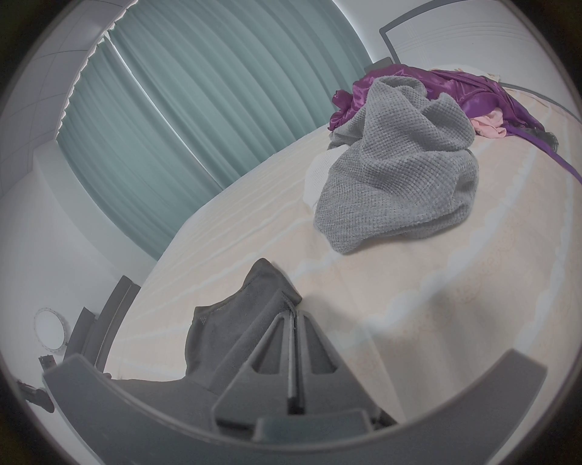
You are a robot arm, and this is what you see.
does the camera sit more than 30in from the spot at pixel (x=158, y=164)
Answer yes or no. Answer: yes
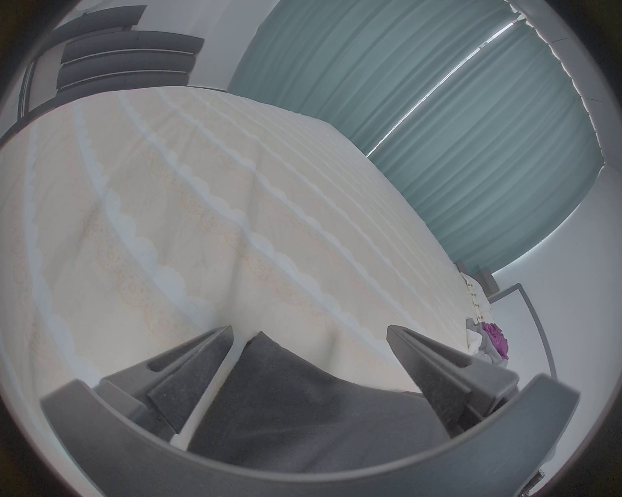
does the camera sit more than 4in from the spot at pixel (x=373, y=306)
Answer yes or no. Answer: yes
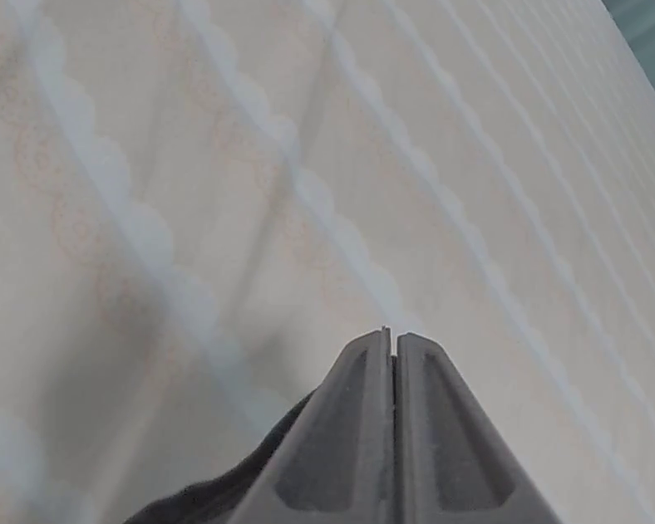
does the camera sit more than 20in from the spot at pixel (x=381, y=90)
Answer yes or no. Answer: no
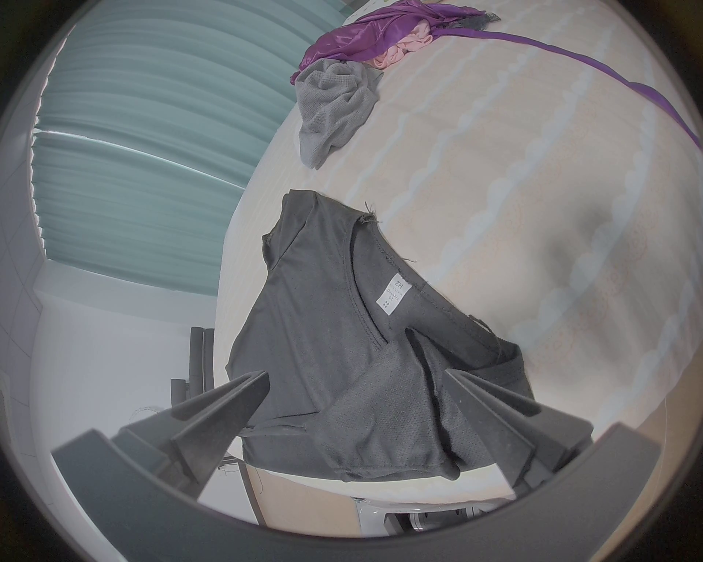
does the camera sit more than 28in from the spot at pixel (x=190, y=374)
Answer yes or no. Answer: yes
